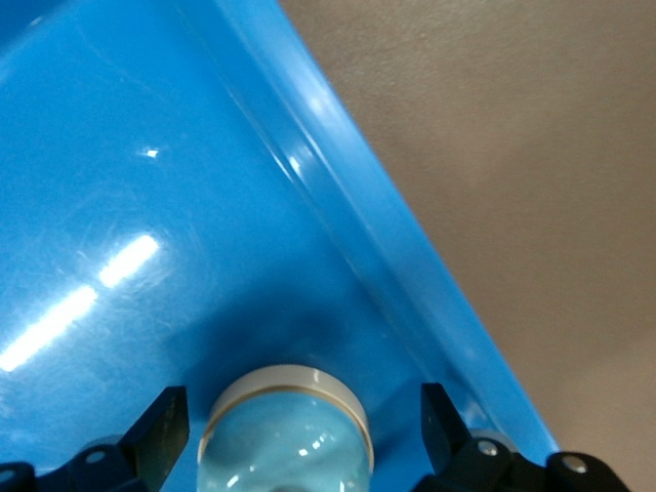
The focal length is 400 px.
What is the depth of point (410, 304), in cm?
12.0
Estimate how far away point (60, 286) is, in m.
0.139
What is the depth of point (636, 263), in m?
0.151
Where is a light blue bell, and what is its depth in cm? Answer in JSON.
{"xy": [288, 436], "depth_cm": 13.0}
